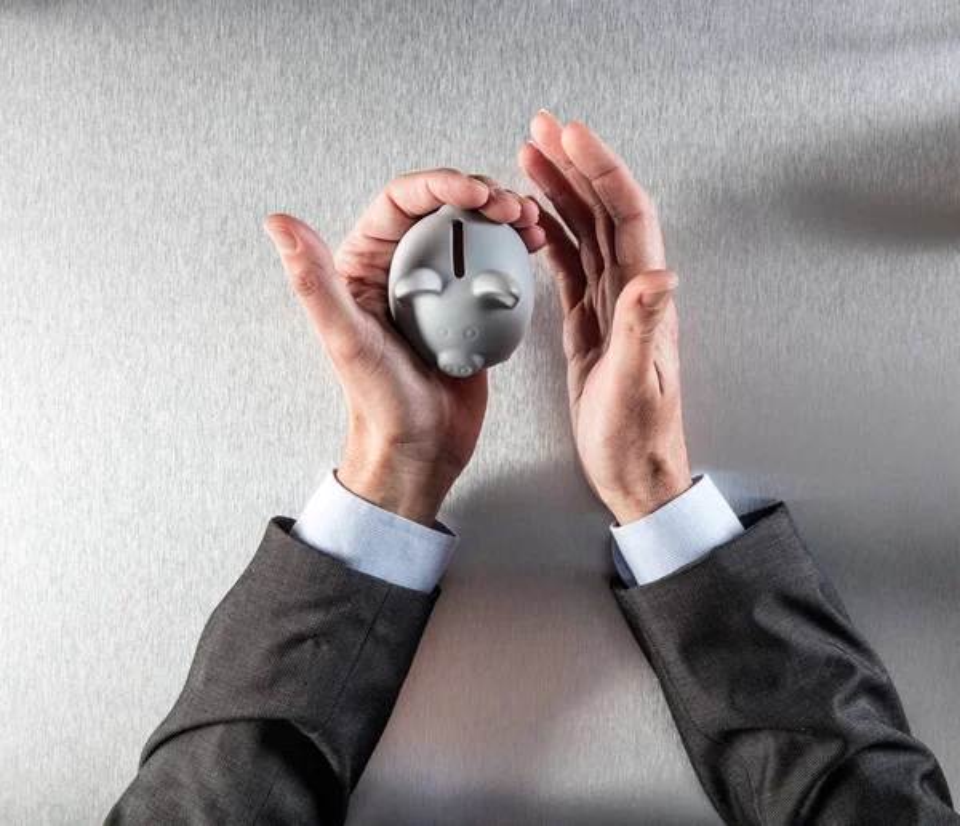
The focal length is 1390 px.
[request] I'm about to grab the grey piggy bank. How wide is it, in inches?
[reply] Approximately 2.6 inches
